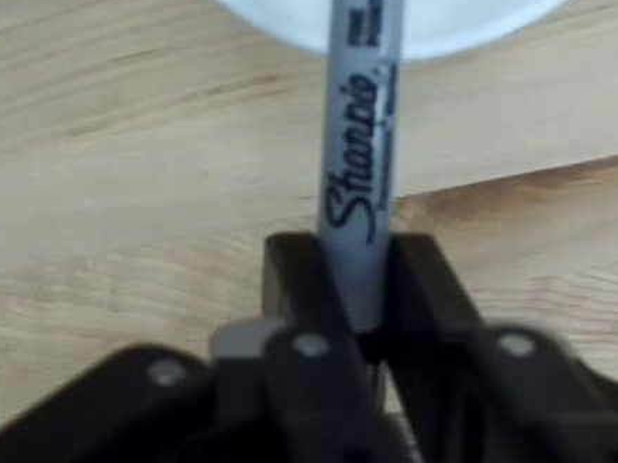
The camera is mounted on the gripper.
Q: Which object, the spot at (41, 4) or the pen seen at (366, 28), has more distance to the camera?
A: the spot at (41, 4)
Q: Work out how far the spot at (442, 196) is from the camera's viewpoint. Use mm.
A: around 332 millimetres
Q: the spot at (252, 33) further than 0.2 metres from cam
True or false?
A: true
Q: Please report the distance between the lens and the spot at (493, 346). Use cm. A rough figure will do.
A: around 13 centimetres
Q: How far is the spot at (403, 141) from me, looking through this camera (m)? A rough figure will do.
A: around 0.32 metres
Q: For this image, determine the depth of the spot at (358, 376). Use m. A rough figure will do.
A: around 0.12 metres
